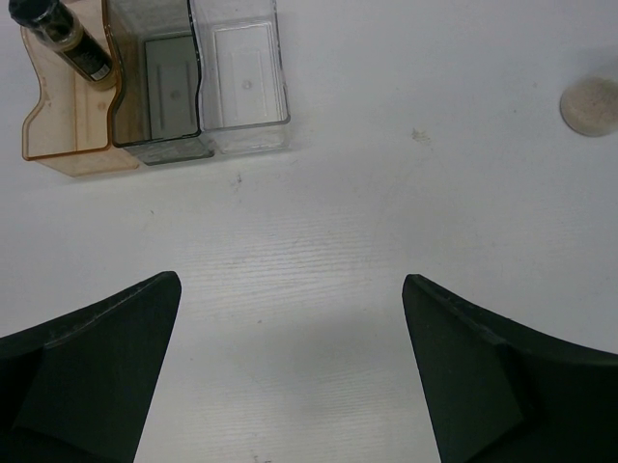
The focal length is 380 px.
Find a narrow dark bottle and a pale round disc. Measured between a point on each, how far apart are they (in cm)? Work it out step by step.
Narrow dark bottle: pixel (68, 39), depth ~ 32.8 cm
Pale round disc: pixel (591, 107), depth ~ 37.6 cm
Gap across the image ~ 49.9 cm
Depth gap = 37.6 - 32.8 = 4.8 cm
Total distance = sqrt(gap across the image**2 + depth gap**2) = sqrt(49.9**2 + 4.8**2) = 50.1 cm
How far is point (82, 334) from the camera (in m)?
0.086
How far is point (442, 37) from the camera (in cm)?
41.1
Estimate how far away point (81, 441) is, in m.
0.086
